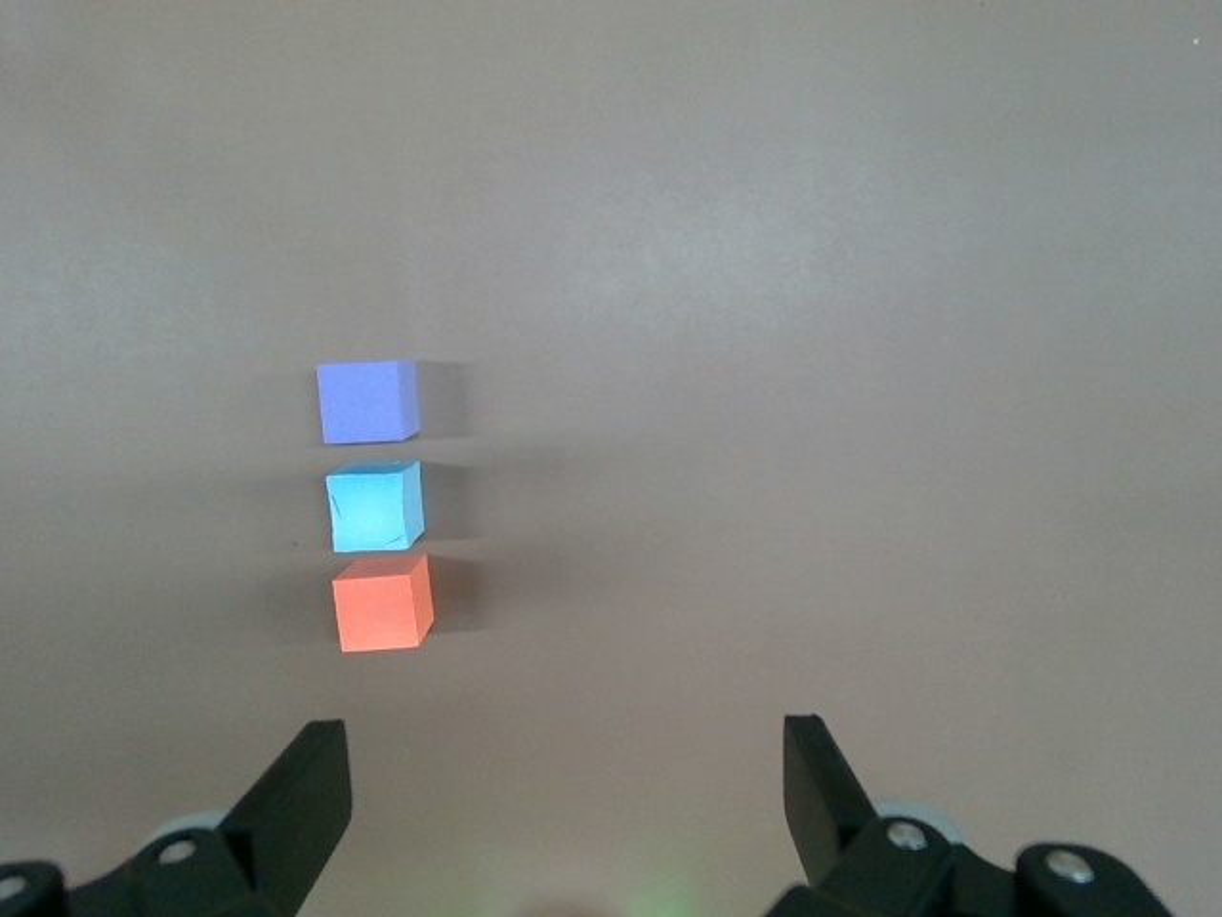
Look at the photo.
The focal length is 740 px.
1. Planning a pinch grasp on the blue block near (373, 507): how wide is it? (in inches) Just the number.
3.0
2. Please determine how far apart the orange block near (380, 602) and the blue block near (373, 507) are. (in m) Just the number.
0.078
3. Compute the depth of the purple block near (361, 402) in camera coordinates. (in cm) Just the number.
55.8
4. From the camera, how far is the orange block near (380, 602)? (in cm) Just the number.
58.5
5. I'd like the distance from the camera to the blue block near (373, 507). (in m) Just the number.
0.569
